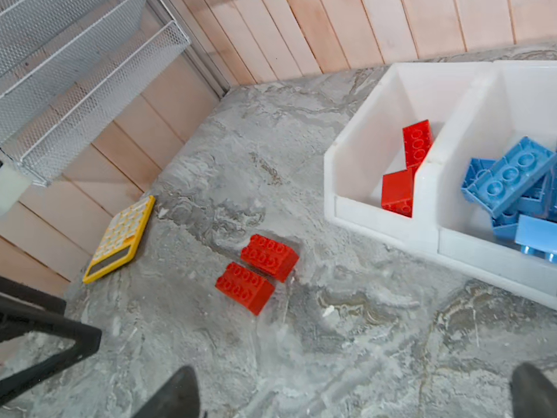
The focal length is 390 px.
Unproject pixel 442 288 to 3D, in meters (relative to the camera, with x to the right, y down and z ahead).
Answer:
(0.140, 0.063, 0.320)

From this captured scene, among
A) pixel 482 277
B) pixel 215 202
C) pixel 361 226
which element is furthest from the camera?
pixel 215 202

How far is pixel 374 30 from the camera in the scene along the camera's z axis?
0.590 meters

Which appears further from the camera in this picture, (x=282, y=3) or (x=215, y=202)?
(x=282, y=3)

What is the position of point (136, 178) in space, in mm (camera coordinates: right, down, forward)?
(-268, -61, 840)

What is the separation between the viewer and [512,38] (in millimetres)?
469

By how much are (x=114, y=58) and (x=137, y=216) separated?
283mm

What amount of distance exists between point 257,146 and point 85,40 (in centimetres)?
29.9

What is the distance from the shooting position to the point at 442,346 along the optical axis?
295 mm

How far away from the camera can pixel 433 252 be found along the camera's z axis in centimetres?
30.4

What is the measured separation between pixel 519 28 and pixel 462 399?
17.40 inches

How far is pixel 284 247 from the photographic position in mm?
432

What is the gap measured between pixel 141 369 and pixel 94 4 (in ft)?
1.861

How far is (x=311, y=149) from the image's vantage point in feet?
1.816

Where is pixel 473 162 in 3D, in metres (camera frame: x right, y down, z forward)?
(0.168, -0.037, 0.311)

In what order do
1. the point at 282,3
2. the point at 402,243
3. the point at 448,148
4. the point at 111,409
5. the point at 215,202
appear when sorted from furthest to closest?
1. the point at 282,3
2. the point at 215,202
3. the point at 111,409
4. the point at 402,243
5. the point at 448,148

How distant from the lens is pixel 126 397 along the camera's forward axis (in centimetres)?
46.7

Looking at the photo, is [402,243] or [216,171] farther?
[216,171]

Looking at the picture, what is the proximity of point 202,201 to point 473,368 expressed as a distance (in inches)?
17.83

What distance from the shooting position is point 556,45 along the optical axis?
1.311 ft

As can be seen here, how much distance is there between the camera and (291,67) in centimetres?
76.2

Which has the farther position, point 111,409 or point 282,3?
point 282,3

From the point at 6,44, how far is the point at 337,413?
0.669 m
